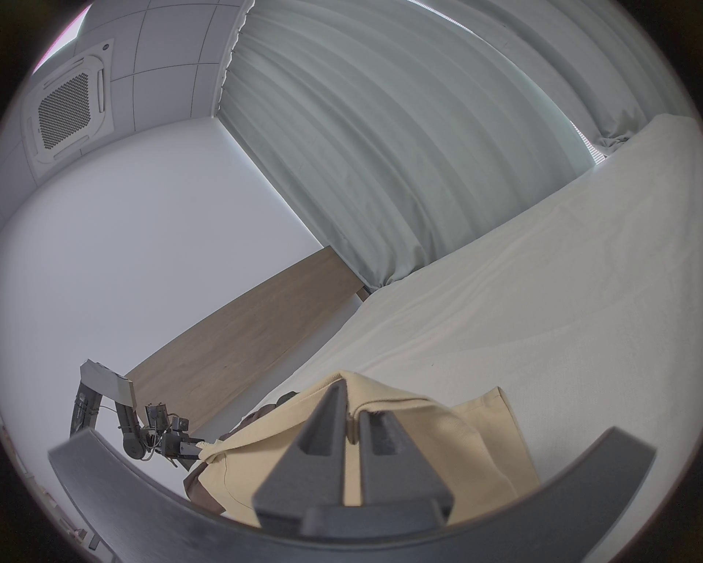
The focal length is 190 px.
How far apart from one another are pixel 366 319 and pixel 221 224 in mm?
1108

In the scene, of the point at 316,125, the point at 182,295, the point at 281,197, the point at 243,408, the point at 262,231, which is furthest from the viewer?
the point at 281,197

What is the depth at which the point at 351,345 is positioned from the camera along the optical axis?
0.681 m

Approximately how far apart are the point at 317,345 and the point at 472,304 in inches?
34.39

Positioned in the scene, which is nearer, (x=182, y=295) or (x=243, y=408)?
(x=243, y=408)

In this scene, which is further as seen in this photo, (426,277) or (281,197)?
(281,197)

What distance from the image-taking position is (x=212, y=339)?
0.781m

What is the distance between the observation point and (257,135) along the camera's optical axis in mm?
1218

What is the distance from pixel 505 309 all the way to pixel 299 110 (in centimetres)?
144.4

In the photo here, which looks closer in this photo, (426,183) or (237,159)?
(426,183)

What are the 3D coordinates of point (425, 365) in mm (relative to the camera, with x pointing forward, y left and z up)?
(316, -136, -153)

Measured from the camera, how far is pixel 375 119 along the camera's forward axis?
2.468 feet

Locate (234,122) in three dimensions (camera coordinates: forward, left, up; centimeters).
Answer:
(127.3, 108.9, 148.6)

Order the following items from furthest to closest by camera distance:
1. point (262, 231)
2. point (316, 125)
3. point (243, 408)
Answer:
point (262, 231) > point (316, 125) > point (243, 408)

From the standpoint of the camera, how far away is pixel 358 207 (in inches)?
43.09

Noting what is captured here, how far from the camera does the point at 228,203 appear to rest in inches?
45.84

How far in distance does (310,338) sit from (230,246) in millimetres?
759

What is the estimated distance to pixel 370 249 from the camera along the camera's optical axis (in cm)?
121.6

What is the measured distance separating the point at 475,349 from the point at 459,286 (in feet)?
0.934

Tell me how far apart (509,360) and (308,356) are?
967 millimetres

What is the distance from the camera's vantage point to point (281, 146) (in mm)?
1156

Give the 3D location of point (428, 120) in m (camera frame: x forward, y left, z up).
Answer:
(0.633, -0.339, 0.699)

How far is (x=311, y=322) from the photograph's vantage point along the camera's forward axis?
42.15 inches
